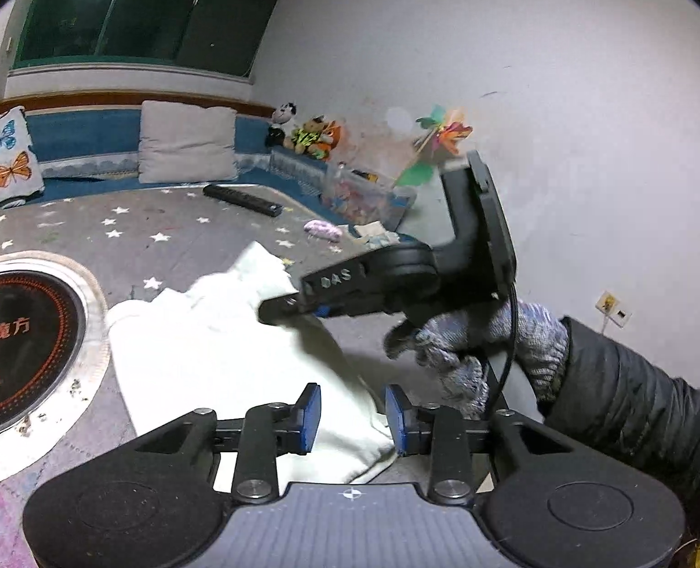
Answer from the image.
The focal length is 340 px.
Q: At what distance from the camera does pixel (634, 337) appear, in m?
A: 1.088 m, roughly.
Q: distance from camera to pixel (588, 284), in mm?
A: The camera is 1226 mm from pixel (588, 284).
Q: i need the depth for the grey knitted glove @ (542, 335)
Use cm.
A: Approximately 19.4 cm.
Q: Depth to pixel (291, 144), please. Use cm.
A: Depth: 208.7 cm.
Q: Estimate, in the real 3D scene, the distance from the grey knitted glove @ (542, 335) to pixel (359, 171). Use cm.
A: Best guess: 170.5 cm.
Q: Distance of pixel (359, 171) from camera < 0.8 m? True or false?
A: false
